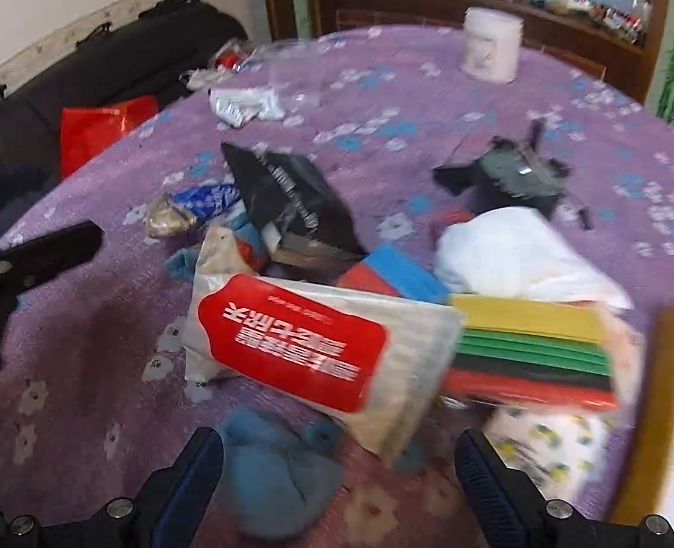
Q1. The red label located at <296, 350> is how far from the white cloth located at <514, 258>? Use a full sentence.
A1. The 3D distance between the white cloth located at <514, 258> and the red label located at <296, 350> comes to 11.3 centimeters.

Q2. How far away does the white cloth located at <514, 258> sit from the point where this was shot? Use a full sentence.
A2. The z-distance from the camera to the white cloth located at <514, 258> is 16.8 centimeters.

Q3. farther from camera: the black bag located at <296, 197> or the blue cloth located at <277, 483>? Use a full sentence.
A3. Comparing the blue cloth located at <277, 483> and the black bag located at <296, 197>, the more distant object is the black bag.

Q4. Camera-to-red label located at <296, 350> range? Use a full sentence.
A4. In this image, the depth of the red label located at <296, 350> is roughly 14.9 centimeters.

